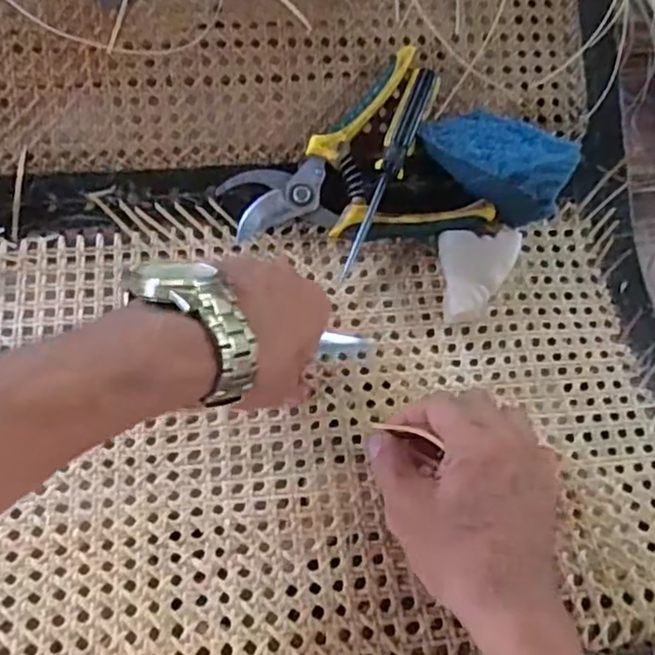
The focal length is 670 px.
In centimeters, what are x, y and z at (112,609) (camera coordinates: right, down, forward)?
(-11.6, 15.2, 36.2)

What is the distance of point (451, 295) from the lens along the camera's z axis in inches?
18.23

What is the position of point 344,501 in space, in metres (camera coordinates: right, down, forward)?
(0.010, 0.104, 0.402)

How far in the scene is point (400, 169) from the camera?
1.559 feet

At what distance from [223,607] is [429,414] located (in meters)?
0.156

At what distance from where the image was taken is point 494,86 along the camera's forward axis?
1.691ft

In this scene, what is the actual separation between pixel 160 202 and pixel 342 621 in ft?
0.996

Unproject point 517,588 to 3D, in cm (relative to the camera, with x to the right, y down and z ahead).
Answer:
(8.9, 12.2, 31.5)

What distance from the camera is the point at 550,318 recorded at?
488mm

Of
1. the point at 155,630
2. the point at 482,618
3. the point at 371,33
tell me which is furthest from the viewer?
the point at 371,33

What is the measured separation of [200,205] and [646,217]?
1.122 meters

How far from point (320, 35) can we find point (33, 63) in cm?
20.5

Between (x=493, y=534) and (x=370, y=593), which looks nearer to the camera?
(x=493, y=534)

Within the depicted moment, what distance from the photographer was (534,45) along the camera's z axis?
1.694ft

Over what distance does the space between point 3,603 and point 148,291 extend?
7.79 inches

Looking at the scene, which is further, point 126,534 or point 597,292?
point 597,292

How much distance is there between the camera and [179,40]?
480mm

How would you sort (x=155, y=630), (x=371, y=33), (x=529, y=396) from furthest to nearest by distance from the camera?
(x=371, y=33)
(x=529, y=396)
(x=155, y=630)

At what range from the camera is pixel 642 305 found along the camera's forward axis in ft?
1.650

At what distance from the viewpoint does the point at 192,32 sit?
0.481 m

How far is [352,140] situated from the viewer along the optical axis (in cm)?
48.7

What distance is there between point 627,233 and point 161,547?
40.8 centimetres
